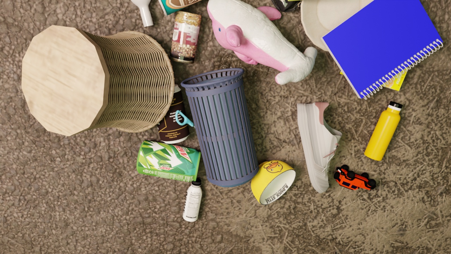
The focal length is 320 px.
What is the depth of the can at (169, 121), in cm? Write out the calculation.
Edge pixels: (174, 84), (185, 139)
Actual size ≈ 13.2 cm
Size in pixels = √((185 − 174)² + (139 − 84)²) = 56 px
Distance = focal length × actual size ÷ size in pixels = 320 × 13.2 ÷ 56 = 75.4 cm
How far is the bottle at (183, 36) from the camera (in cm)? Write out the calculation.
Edge pixels: (188, 12), (181, 62)
Actual size ≈ 11.2 cm
Size in pixels = √((188 − 181)² + (62 − 12)²) = 50 px
Distance = focal length × actual size ÷ size in pixels = 320 × 11.2 ÷ 50 = 71.7 cm
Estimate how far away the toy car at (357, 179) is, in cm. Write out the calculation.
Edge pixels: (335, 171), (374, 187)
Actual size ≈ 10.9 cm
Size in pixels = √((374 − 335)² + (187 − 171)²) = 42 px
Distance = focal length × actual size ÷ size in pixels = 320 × 10.9 ÷ 42 = 83.0 cm
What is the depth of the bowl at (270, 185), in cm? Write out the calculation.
Edge pixels: (288, 164), (257, 200)
Actual size ≈ 11.8 cm
Size in pixels = √((288 − 257)² + (200 − 164)²) = 48 px
Distance = focal length × actual size ÷ size in pixels = 320 × 11.8 ÷ 48 = 78.7 cm
